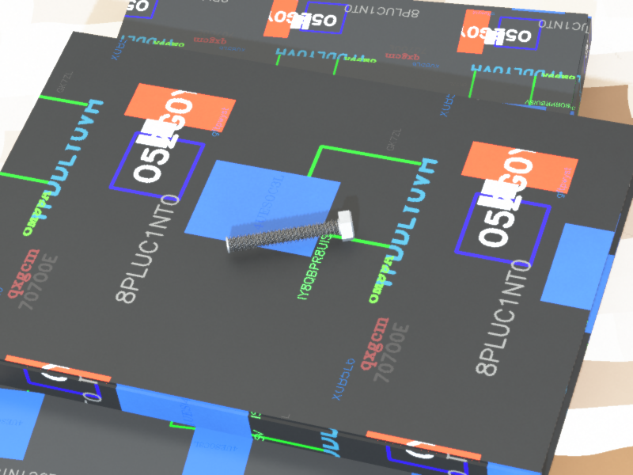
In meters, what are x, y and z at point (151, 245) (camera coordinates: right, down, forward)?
(-0.047, 0.002, 0.669)

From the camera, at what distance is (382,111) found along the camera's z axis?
0.693 meters

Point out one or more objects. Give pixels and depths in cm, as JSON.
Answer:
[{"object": "bolt", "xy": [295, 233], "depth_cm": 66.0}]

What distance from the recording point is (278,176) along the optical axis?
68.1 cm

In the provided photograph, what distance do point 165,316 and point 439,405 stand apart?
0.083 m

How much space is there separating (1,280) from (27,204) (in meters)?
0.028

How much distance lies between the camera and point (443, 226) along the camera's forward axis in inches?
26.10

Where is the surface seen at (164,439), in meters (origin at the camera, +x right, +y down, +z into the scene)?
(-0.041, 0.055, 0.640)

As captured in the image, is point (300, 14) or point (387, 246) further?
point (300, 14)

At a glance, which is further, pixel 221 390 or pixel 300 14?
pixel 300 14

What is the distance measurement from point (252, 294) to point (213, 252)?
0.020 m

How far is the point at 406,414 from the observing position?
0.623 metres

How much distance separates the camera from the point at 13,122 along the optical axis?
2.415 ft

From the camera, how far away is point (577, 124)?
26.84 inches

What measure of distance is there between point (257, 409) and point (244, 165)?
87mm

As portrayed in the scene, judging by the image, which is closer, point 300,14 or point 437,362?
point 437,362

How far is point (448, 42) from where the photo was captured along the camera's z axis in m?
0.724

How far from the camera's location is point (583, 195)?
2.181ft
